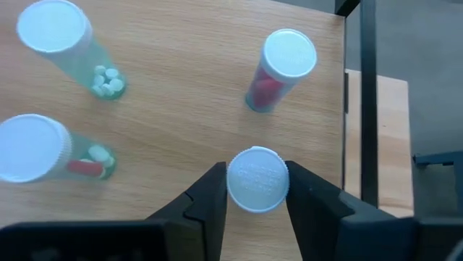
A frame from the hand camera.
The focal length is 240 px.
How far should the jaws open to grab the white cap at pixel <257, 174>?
2.6 cm
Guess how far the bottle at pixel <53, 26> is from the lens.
9.9 cm
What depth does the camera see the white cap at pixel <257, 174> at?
9.7 cm
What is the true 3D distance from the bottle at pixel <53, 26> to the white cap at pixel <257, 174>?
10.6 cm
